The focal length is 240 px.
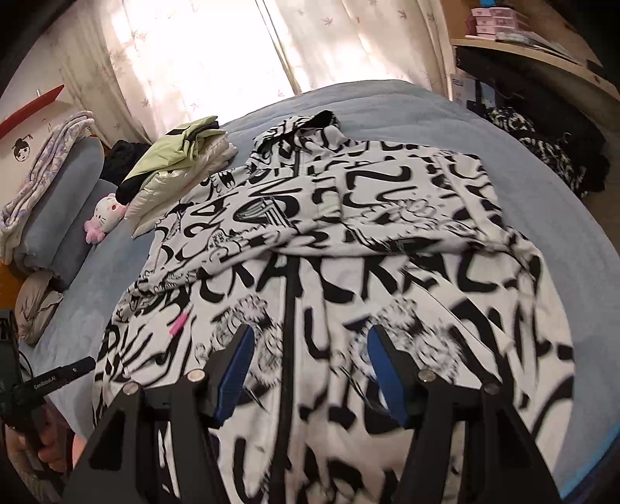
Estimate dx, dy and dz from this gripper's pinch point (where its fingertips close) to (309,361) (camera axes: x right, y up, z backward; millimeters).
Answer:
(-2, -42, -62)

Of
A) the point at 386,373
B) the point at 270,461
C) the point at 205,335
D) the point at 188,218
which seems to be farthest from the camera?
the point at 188,218

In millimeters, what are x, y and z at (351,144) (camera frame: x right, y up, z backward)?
(84, 260, -448)

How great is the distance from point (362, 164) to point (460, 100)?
105.4 cm

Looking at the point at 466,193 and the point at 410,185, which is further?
the point at 410,185

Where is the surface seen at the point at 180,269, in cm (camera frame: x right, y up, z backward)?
(-19.5, -0.1, -31.8)

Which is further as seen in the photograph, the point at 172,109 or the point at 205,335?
the point at 172,109

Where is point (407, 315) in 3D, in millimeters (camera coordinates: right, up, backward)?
(86, -42, -197)

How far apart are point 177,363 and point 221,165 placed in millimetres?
528

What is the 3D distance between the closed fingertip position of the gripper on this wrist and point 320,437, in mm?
86

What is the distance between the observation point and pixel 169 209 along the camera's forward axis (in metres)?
0.492

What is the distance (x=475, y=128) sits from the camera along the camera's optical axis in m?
0.398

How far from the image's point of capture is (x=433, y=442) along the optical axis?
0.144ft

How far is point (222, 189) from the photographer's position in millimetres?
488

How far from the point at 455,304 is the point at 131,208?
698 millimetres

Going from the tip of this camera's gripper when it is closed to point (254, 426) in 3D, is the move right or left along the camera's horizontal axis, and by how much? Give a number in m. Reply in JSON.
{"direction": "left", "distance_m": 0.048}

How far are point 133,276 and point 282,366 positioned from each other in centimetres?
42.4

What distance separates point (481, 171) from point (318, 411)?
39.1cm

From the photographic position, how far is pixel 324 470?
0.398 ft

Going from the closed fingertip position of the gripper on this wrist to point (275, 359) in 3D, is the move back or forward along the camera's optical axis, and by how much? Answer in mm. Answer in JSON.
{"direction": "forward", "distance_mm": 74}

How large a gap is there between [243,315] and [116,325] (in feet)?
0.898

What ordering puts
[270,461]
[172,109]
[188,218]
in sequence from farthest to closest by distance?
[172,109] → [188,218] → [270,461]

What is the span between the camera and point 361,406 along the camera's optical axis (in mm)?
151

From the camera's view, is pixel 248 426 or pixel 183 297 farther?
pixel 183 297

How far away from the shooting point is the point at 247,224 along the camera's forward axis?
1.090 feet

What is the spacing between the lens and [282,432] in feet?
0.498

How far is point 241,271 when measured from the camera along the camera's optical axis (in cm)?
28.5
